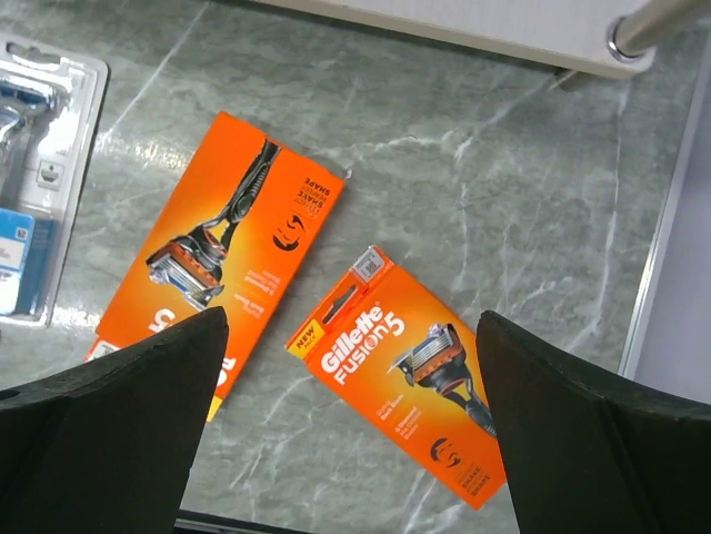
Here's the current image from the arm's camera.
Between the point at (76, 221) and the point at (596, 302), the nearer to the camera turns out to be the point at (76, 221).
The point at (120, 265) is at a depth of 318 mm.
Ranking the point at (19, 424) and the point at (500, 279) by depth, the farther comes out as the point at (500, 279).
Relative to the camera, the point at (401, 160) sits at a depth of 338 mm.
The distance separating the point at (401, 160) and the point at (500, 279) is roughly 123 mm.
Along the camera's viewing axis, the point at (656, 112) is 360 mm out.
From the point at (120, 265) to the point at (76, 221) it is 44 mm.
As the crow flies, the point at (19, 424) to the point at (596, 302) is 387 mm.
